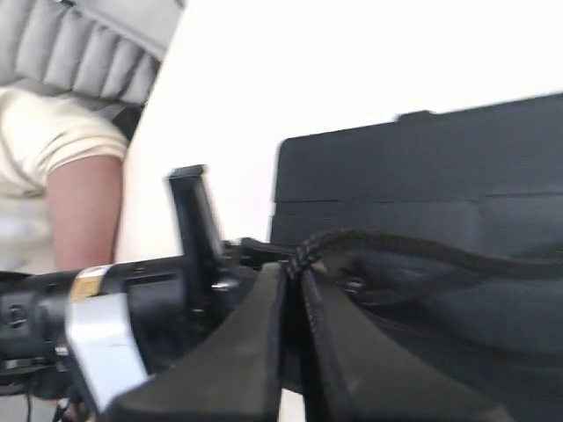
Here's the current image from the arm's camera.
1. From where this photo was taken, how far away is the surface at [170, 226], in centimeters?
57.9cm
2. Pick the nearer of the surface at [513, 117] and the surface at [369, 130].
the surface at [513, 117]
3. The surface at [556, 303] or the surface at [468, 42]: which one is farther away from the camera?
the surface at [468, 42]
